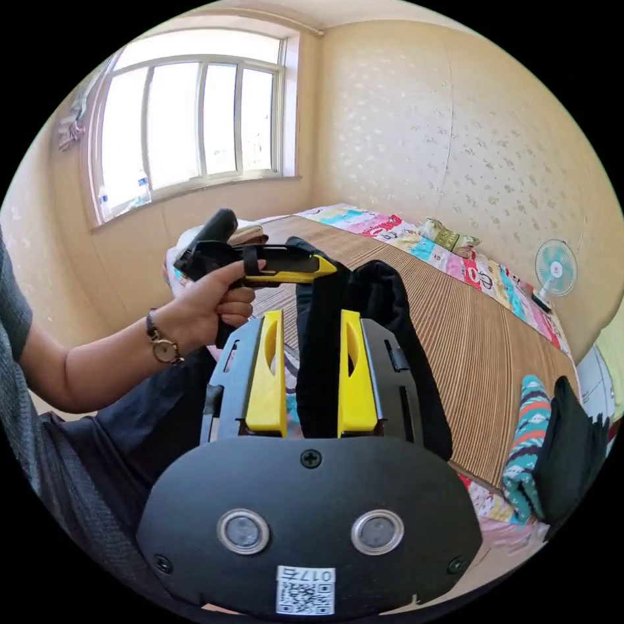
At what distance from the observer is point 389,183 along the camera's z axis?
1.653 m

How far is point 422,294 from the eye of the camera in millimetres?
735

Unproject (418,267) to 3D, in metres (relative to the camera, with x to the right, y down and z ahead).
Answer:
(0.615, -0.263, 0.948)

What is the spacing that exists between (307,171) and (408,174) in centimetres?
129.5

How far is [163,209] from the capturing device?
119.3 centimetres

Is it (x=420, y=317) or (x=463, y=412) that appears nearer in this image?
(x=463, y=412)

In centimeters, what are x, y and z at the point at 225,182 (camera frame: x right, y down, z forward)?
(-86.0, -129.9, 147.8)

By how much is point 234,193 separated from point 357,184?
142.0 cm

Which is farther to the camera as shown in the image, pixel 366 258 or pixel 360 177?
pixel 360 177

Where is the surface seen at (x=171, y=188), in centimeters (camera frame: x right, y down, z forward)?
(-128.2, -114.4, 118.3)

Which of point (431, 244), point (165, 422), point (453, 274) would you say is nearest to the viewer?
point (165, 422)

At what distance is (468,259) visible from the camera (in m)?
1.231

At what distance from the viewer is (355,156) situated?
1700mm

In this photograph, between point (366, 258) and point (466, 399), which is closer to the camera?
point (466, 399)

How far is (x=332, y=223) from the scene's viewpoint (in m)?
1.435

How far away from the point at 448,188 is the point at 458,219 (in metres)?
0.320

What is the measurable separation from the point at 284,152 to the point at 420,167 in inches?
64.43

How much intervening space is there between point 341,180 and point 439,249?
1504 mm

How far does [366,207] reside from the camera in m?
1.982

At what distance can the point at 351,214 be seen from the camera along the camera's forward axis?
173.3 cm

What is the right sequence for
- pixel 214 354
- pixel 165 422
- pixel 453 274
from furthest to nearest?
pixel 453 274
pixel 214 354
pixel 165 422

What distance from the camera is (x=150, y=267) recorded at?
1333 mm

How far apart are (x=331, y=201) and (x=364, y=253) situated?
168.8cm
